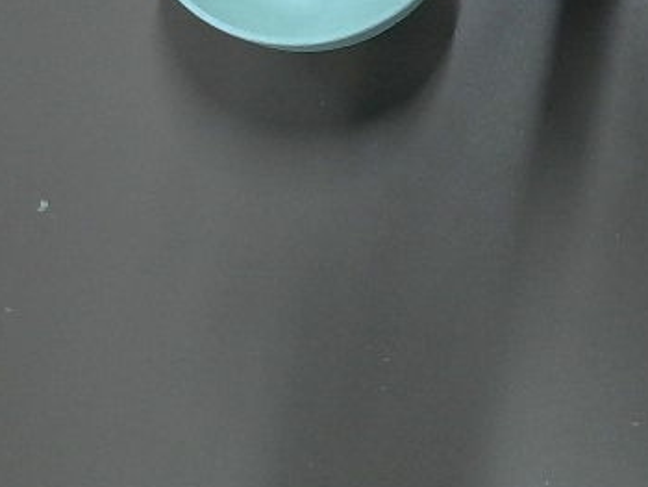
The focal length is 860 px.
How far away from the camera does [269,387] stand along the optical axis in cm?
37.2

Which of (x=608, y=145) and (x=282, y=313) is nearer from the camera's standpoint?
(x=608, y=145)

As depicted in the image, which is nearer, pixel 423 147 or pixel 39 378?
pixel 423 147

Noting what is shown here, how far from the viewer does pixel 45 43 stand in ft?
1.330

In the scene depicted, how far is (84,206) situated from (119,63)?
0.067 meters

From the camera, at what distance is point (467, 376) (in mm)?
355

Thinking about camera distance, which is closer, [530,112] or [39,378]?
[530,112]

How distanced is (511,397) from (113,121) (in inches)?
8.42

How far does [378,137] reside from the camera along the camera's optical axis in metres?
0.371

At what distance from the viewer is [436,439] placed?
356mm

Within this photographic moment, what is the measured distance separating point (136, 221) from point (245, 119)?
66 mm

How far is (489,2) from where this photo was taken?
366 millimetres

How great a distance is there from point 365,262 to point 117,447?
13.4cm

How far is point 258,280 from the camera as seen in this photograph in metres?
0.377

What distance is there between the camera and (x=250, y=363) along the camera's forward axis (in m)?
0.375

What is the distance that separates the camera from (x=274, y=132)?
1.248ft

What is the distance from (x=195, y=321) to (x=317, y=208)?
7.2 cm

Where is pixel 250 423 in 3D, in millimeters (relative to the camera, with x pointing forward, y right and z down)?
(373, -31, 76)

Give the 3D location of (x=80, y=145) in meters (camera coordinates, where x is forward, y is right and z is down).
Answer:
(0.398, -0.109, -0.045)

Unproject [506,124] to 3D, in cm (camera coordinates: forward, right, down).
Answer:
(36.0, 7.8, -5.1)

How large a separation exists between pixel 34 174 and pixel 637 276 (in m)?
0.270
